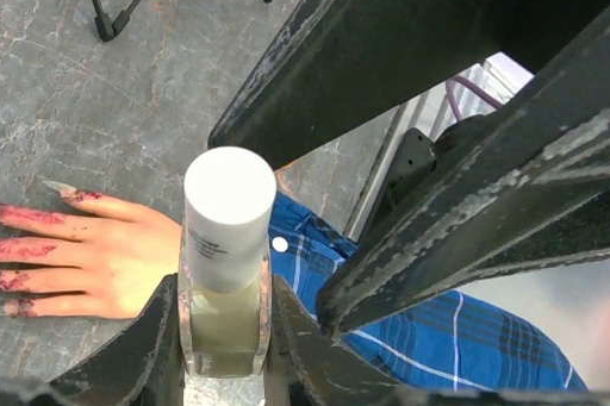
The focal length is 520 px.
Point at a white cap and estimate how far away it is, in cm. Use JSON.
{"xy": [228, 176], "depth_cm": 8.5}
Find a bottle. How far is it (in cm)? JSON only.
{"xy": [224, 272], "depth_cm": 9.4}
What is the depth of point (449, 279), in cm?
8.6
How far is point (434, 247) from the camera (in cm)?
7.5
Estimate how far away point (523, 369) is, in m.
0.443
